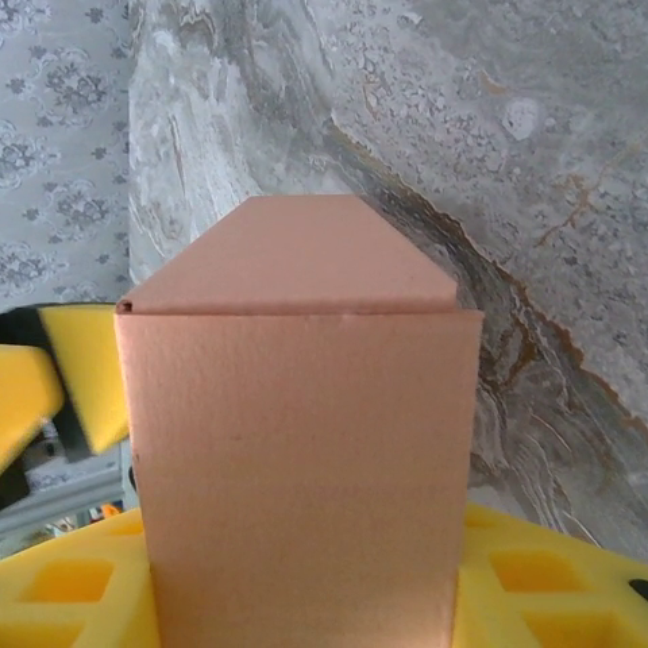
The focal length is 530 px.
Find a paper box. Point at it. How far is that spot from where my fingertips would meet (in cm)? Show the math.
Where the fingertips would meet: at (302, 524), depth ≈ 9.3 cm
Paper box: at (299, 354), depth ≈ 5.8 cm
Forward = object depth − fingertip depth = 5.8 − 9.3 = -3.5 cm
Right of the fingertips ≈ -0.1 cm
Down from the fingertips ≈ -3.2 cm
Straight-line distance = √(forward² + right² + down²) = √((-3.5)² + (-0.1)² + (-3.2)²) = 4.7 cm
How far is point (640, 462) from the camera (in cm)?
12.6
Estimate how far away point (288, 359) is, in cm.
5.8
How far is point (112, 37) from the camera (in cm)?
43.9
